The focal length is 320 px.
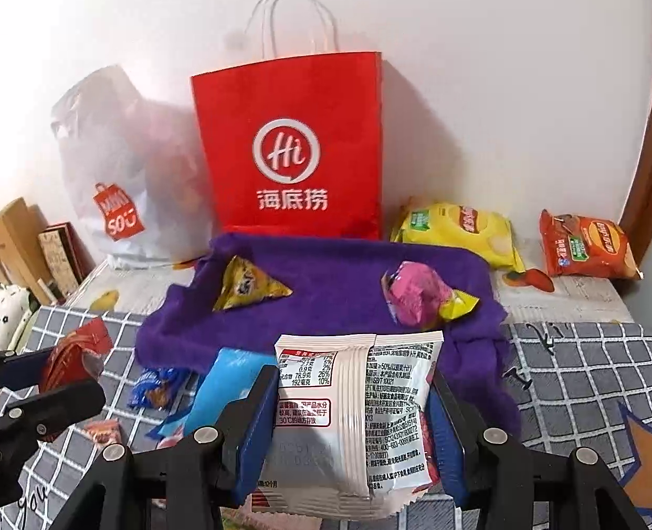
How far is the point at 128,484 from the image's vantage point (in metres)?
0.053

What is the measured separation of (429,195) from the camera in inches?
18.80

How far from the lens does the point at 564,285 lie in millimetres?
369

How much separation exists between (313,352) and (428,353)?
4.2 cm

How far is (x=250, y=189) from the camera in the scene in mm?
414

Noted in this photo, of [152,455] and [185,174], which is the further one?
[185,174]

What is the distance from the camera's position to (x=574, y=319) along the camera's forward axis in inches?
12.16

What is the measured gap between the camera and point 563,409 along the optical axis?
218 millimetres

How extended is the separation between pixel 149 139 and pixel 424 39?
0.387 m

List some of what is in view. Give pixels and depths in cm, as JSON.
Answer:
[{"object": "orange chip bag", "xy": [586, 246], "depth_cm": 37.0}, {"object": "checked bedcover", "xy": [602, 370], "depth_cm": 24.1}, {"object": "purple towel", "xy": [334, 296], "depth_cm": 37.7}, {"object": "yellow chip bag", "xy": [455, 230], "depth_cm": 41.2}, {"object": "yellow triangular packet", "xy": [248, 291], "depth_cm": 35.8}, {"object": "pink wrapped snack", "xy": [416, 296], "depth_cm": 28.6}]

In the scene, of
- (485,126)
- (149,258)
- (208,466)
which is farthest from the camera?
(149,258)

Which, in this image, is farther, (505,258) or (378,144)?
(505,258)

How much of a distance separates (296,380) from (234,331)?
0.838 feet

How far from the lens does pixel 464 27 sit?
314 mm

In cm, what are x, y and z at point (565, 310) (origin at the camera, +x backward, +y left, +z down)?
(-32.5, -30.1, 5.2)

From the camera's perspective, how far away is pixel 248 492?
66 millimetres

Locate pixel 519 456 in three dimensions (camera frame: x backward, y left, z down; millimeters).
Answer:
(-58, -47, 46)

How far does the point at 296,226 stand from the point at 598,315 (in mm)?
427
